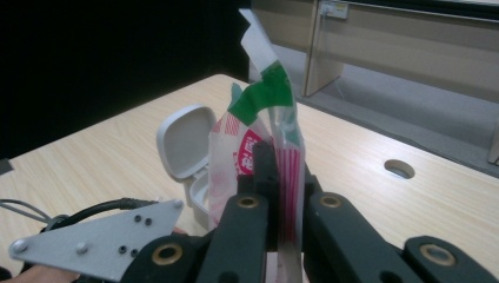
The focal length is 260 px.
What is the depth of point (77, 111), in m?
0.984
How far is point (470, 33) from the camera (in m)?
1.290
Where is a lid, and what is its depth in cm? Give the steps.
Position in the image: (184, 130)
Endpoints: (176, 179), (189, 106)
Size in pixels = √((189 − 176)² + (179 − 106)²) = 74 px
Real size ≈ 8.1 cm
Distance = focal length × real size ÷ size in pixels = 260 × 8.1 ÷ 74 = 28.5 cm
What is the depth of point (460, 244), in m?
0.339
